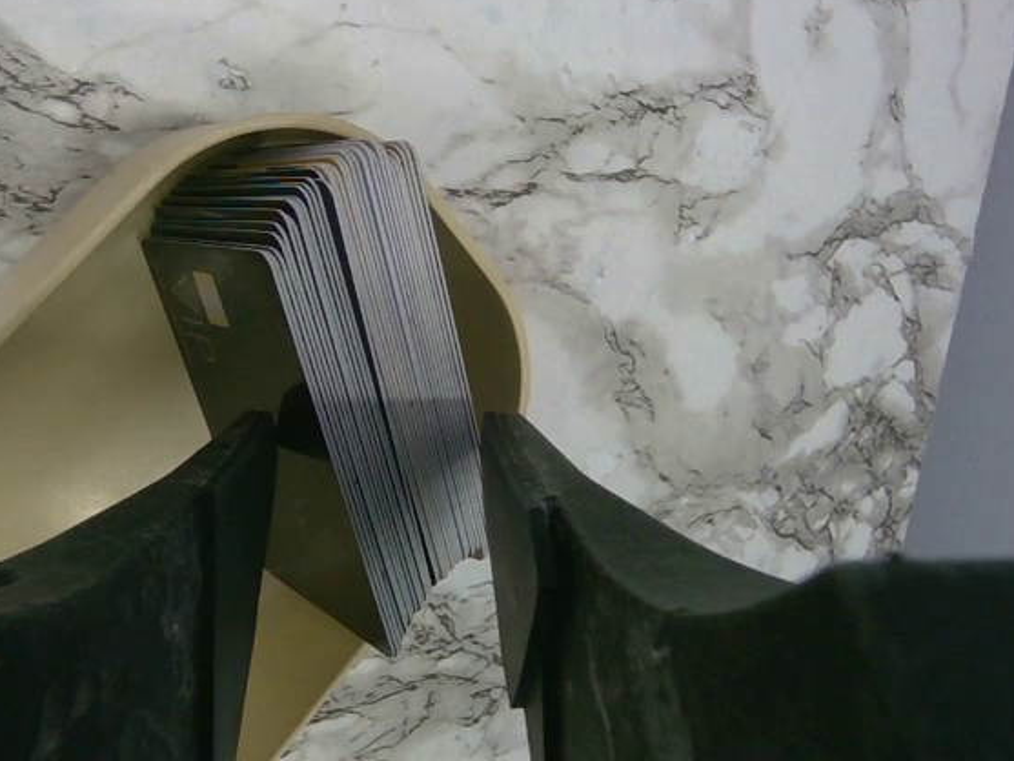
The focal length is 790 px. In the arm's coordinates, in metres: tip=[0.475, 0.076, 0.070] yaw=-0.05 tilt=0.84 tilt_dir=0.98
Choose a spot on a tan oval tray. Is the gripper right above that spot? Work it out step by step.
Tan oval tray: at (4, 436)
Spot straight below the gripper: (381, 426)
Gap right in the picture ≈ -0.062 m
Gap up in the picture ≈ -0.006 m
Picture right, in the arm's axes = (cos(yaw), sin(yaw)) = (cos(-0.05), sin(-0.05)) = (0.999, -0.050)
Picture up, in the arm's axes = (-sin(yaw), cos(yaw)) = (0.050, 0.999)
Move = gap right * picture right + gap up * picture up = -0.062 * (0.999, -0.050) + (-0.006) * (0.050, 0.999) = (-0.062, -0.003) m
Goal = tip + move = (0.475, 0.076) + (-0.062, -0.003) = (0.413, 0.073) m
Length of the move = sqrt((-0.062)^2 + (-0.003)^2) = 0.062 m
Lined up (within 0.02 m)? 0.062 >= 0.02, so no
